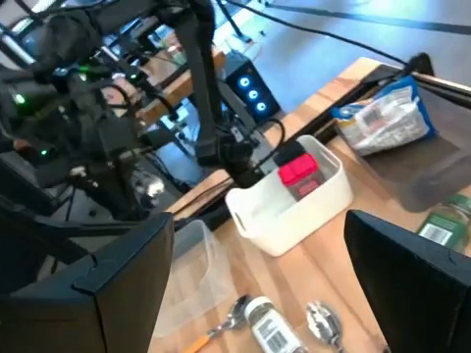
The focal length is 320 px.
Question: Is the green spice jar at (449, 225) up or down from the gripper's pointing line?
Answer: Down.

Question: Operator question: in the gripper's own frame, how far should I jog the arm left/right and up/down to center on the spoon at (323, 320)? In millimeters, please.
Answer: 103 mm right, then 266 mm down.

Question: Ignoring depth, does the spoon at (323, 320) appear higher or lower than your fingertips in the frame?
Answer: Lower.

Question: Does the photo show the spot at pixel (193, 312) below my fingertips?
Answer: Yes.

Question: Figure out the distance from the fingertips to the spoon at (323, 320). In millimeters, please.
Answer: 363 mm.

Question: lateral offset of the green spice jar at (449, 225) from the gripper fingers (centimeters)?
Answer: 24.3 cm right.

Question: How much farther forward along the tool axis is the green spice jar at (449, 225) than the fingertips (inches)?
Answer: 9.3 in.

